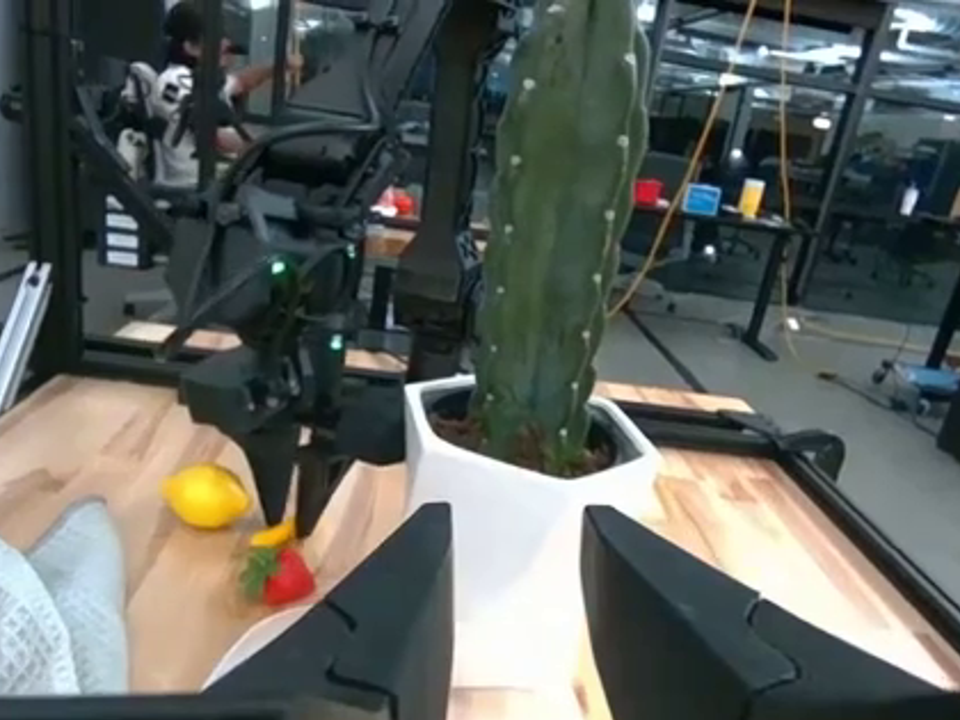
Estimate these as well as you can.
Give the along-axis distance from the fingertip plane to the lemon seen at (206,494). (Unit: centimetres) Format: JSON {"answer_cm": 35.1}
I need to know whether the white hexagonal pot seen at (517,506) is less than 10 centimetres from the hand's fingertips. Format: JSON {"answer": false}
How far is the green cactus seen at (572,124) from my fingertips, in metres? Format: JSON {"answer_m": 0.268}
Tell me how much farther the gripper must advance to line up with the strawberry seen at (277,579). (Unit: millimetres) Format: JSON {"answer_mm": 283}
